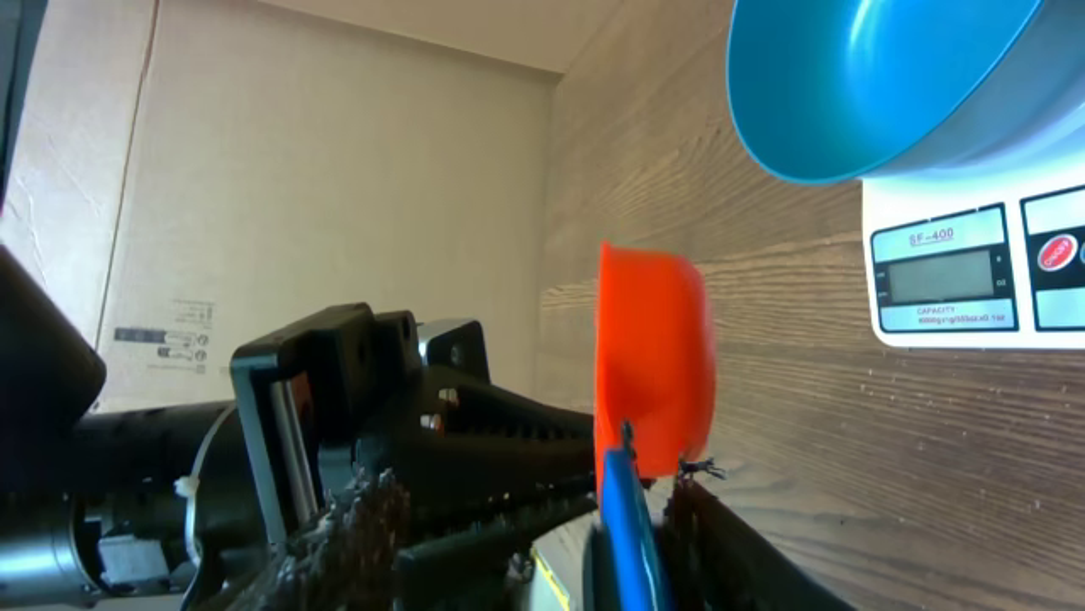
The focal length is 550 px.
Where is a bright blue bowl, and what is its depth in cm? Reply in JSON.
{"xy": [884, 87], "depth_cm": 28.1}
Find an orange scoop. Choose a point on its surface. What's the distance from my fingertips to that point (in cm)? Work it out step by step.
Where the fingertips would meet: at (536, 504), depth ≈ 9.5 cm
Orange scoop: at (656, 341), depth ≈ 12.2 cm
Ahead = object depth - fingertip depth = 12.2 - 9.5 = 2.7 cm
Right of the fingertips ≈ 2.6 cm
Down from the fingertips ≈ -2.6 cm
Distance = √(ahead² + right² + down²) = √(2.7² + 2.6² + (-2.6)²) = 4.6 cm
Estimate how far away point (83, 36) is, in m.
0.80
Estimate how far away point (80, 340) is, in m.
0.15
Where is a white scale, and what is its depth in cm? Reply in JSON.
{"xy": [973, 229], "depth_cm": 24.9}
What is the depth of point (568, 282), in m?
0.83
